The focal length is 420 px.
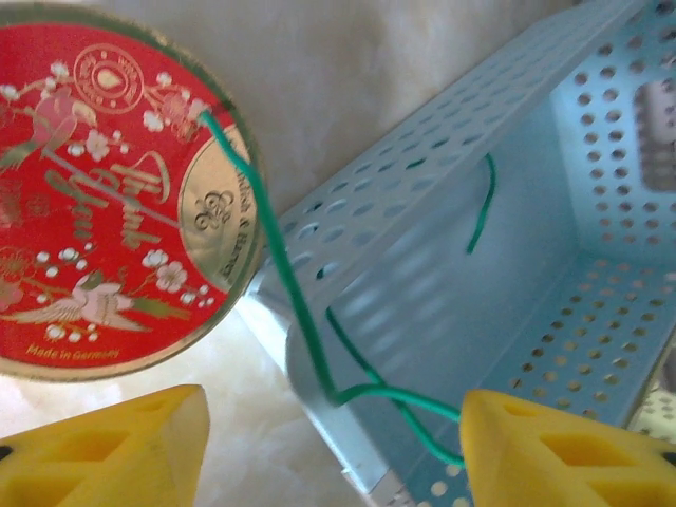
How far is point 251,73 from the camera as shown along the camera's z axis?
0.168 m

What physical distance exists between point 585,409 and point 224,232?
246 mm

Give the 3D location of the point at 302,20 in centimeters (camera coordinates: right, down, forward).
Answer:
(-1.2, -10.2, 17.8)

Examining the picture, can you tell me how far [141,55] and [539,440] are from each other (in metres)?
0.127

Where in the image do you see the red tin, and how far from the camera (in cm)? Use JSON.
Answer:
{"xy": [107, 190], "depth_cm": 11.1}

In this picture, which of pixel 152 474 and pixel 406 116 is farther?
pixel 406 116

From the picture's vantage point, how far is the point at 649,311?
0.286 metres

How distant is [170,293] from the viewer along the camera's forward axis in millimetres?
125

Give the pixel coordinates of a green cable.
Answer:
[283, 269]

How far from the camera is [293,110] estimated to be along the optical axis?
18.2 centimetres

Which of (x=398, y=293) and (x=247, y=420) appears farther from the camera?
(x=398, y=293)

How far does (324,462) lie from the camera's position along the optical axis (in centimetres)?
22.3

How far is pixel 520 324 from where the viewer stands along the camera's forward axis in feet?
1.025

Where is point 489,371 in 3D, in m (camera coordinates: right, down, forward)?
(0.114, 0.082, 0.297)

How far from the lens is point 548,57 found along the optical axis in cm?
17.7

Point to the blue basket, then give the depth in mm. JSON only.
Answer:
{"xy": [423, 211], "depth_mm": 123}

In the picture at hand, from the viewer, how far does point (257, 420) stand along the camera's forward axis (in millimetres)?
194

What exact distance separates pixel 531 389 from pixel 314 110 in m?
0.228

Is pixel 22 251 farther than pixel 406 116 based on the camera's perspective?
No

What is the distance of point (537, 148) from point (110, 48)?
0.276 metres
